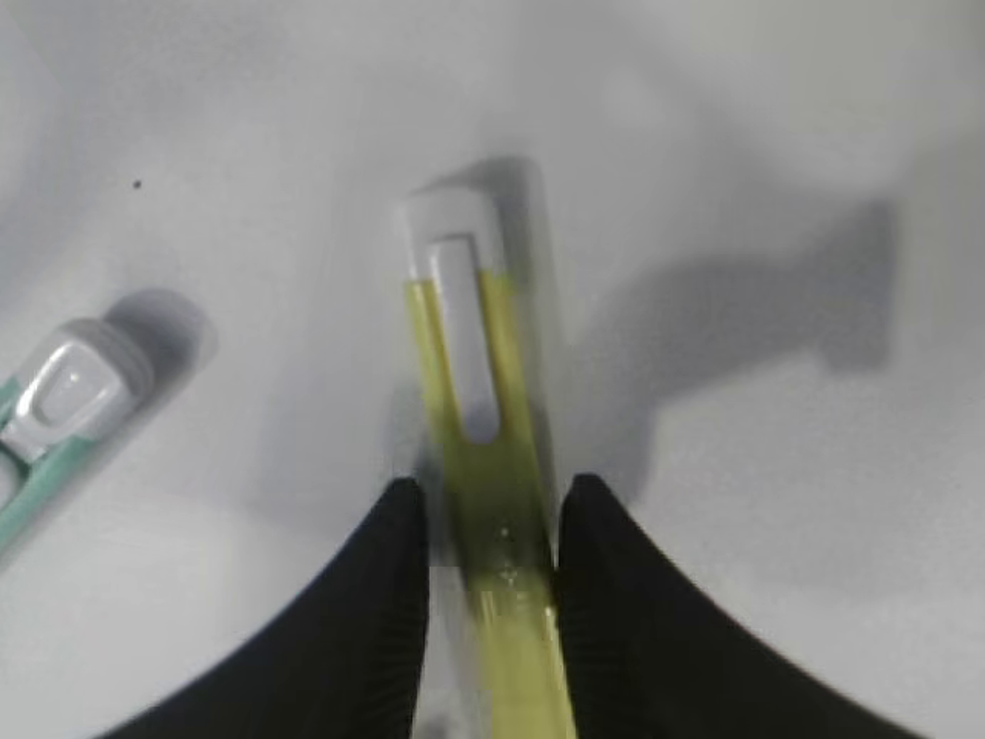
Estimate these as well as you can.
Straight-line distance, gripper fingertips to the yellow pen seen at 488,508, in cm?

0.5

